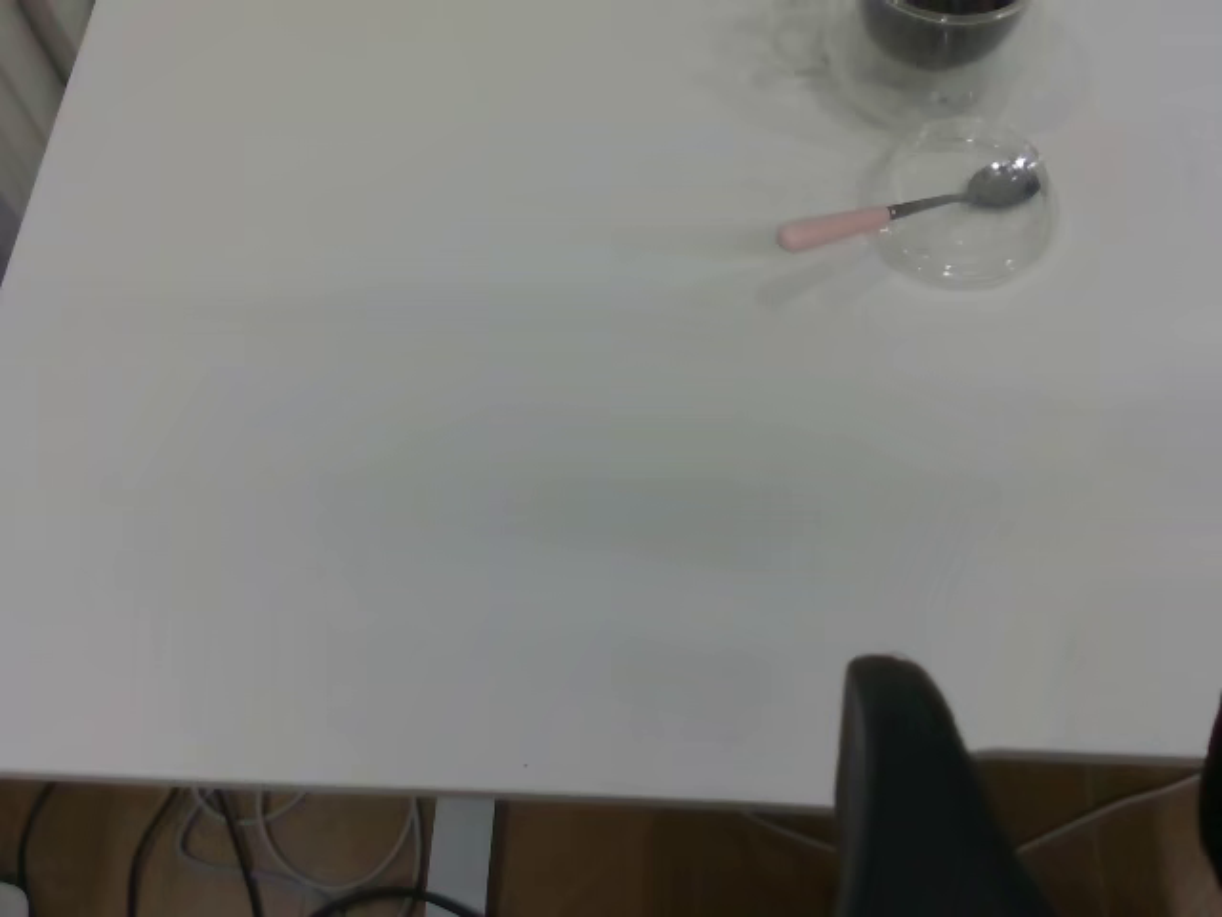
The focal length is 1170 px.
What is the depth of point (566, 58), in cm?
60.4
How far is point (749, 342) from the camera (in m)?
0.529
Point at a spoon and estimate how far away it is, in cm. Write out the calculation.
Position in the image: (999, 186)
Edges: (777, 241), (1037, 176)
Size in pixels = sqrt((1037 - 777)^2 + (241 - 176)^2) = 268 px
Physical size: about 12.7 cm
Distance = focal length * physical size / size in pixels = 1170 * 12.7 / 268 = 55.4 cm
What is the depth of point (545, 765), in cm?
45.5
